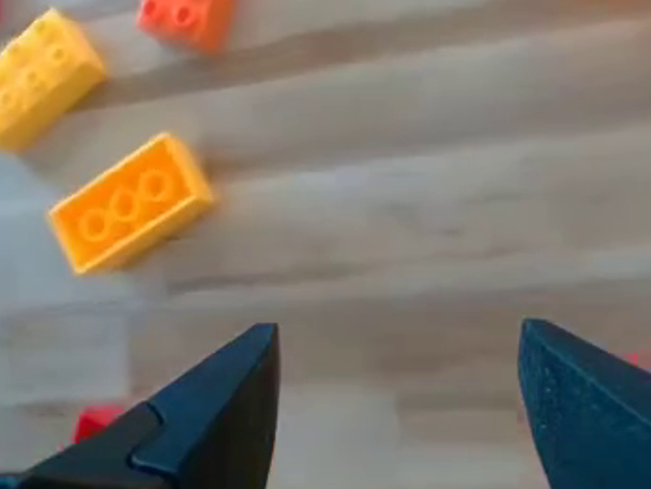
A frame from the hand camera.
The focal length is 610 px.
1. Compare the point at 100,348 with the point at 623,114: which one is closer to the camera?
The point at 623,114
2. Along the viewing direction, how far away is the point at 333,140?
Approx. 26.8 cm
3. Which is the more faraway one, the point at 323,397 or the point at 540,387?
The point at 323,397
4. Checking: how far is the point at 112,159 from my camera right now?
Approx. 29.4 cm
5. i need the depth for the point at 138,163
Approx. 26.3 cm
